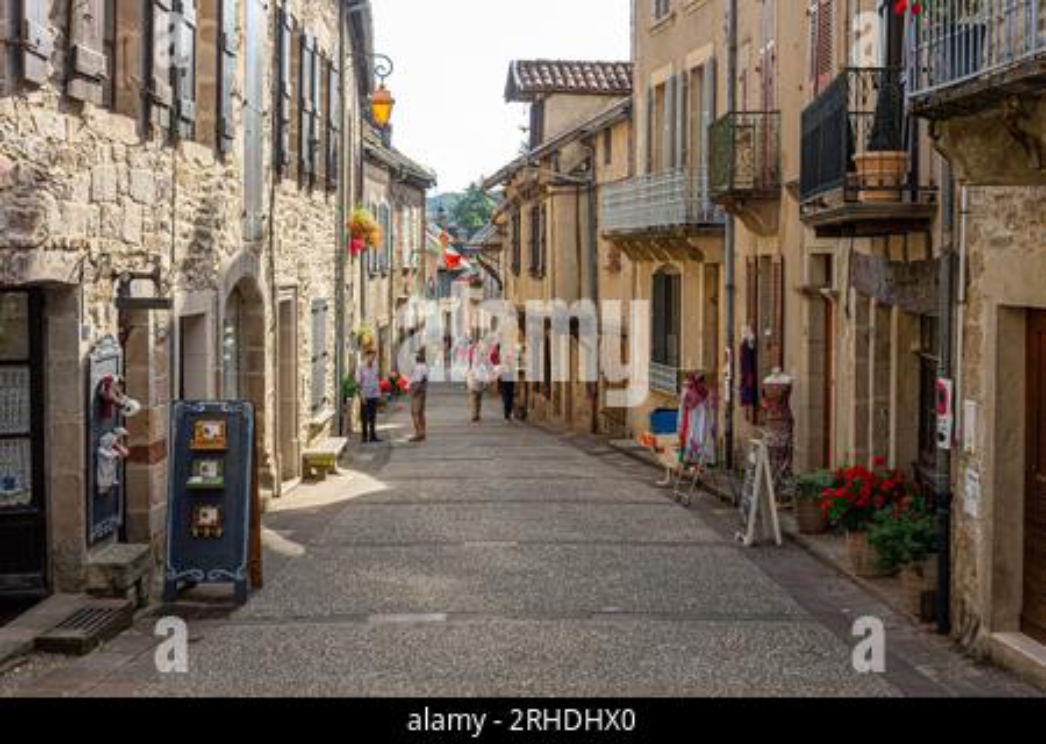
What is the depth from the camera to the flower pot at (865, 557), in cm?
1165.6
